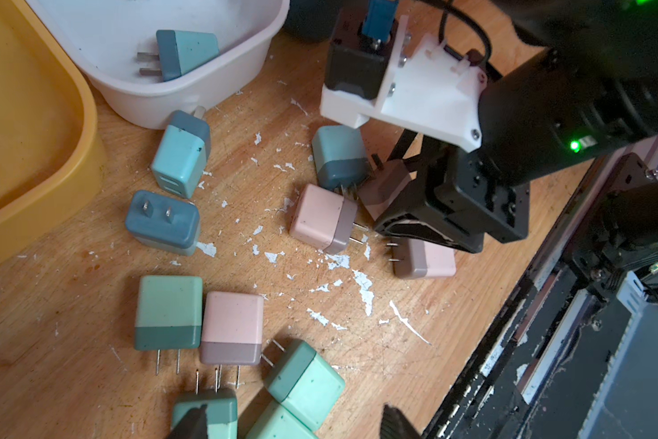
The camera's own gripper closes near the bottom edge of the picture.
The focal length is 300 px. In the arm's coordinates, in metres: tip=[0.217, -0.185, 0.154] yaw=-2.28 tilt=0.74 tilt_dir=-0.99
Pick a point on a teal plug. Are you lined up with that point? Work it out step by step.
Teal plug: pixel (304, 384)
Spot straight below the gripper: (245, 367)
Error right in the image ≈ 0.039 m
Error up in the image ≈ -0.009 m
Image right, in the arm's axes = (cos(yaw), sin(yaw)) = (cos(-2.28), sin(-2.28)) = (-0.651, -0.759)
Image up, in the arm's axes = (-sin(yaw), cos(yaw)) = (0.759, -0.651)
Move = error right × image right + error up × image up = 0.039 × (-0.651, -0.759) + (-0.009) × (0.759, -0.651) = (-0.032, -0.024) m
Target = tip + move = (0.217, -0.185) + (-0.032, -0.024) = (0.185, -0.209) m
Length of the move = √((-0.032)² + (-0.024)²) = 0.040 m
Lined up (within 0.02 m)? 0.040 ≥ 0.02, so no
